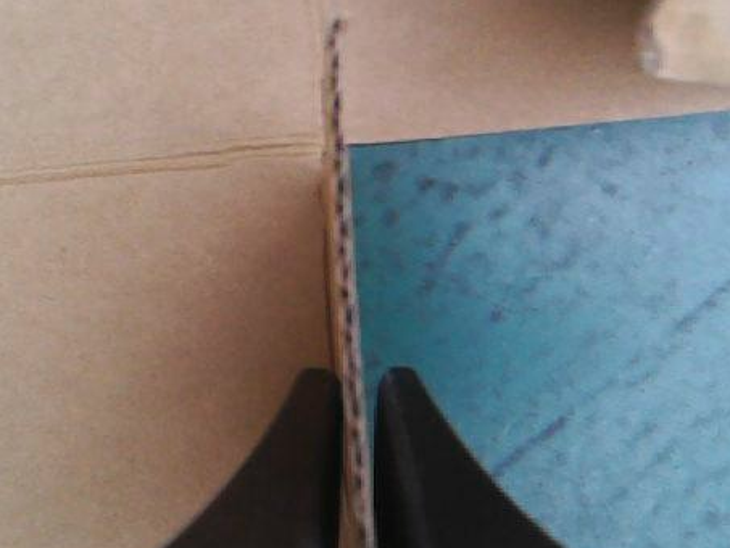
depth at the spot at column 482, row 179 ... 16.8 centimeters.
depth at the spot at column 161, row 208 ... 16.8 centimeters.
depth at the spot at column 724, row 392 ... 17.3 centimeters.
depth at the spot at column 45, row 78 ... 16.5 centimeters.
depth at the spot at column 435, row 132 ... 16.7 centimeters.
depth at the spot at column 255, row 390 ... 17.1 centimeters.
